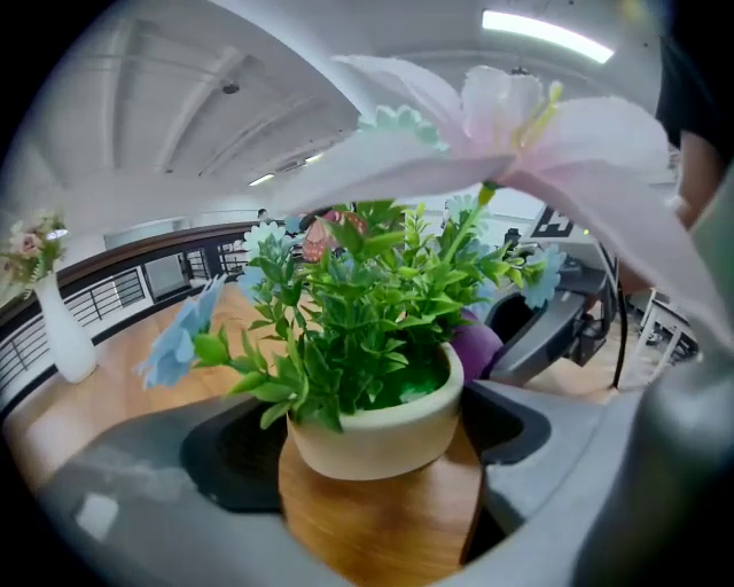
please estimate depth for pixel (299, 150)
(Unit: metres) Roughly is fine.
3.68 metres, roughly.
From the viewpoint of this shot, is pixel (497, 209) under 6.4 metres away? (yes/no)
Yes.
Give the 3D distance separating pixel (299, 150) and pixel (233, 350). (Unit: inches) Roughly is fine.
I'd say 223 inches.
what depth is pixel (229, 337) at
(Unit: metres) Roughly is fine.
Pixel (229, 337) sits about 0.25 metres away.
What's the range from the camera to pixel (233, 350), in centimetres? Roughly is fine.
Maybe 22 centimetres.
